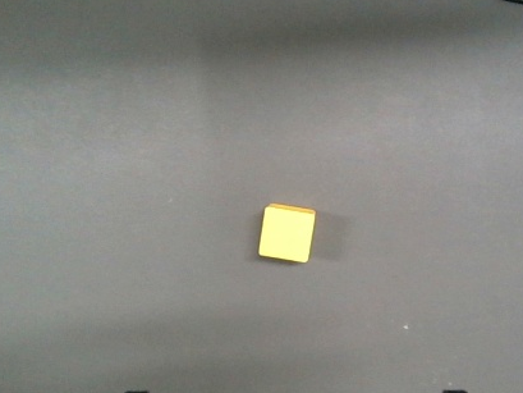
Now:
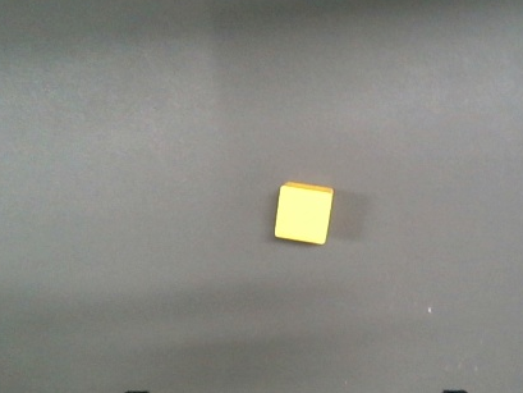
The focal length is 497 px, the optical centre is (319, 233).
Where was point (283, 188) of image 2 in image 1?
[267, 209]
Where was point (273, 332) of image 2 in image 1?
[254, 349]
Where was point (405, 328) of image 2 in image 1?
[383, 344]
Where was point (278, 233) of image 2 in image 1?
[262, 252]
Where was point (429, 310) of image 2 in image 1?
[405, 327]
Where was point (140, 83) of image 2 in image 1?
[129, 107]
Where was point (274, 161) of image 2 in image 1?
[258, 184]
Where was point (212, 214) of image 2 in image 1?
[197, 233]
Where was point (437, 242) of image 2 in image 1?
[413, 262]
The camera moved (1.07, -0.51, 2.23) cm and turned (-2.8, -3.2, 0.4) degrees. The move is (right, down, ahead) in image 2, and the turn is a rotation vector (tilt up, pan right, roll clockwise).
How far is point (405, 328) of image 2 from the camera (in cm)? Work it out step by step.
In image 1: (383, 344)
Lens distortion: small
Corrected for the turn = (383, 344) rotated by (2.8, 3.2, -0.4) degrees = (411, 319)
Parallax in y = 319 - 328 = -9 px, too small to triangulate
Depth by eye: about 54.3 cm
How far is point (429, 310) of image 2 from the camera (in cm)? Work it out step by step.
In image 1: (405, 327)
Lens distortion: small
Corrected for the turn = (405, 327) rotated by (2.8, 3.2, -0.4) degrees = (434, 302)
Parallax in y = 302 - 310 = -8 px, too small to triangulate
Depth by eye: about 53.8 cm
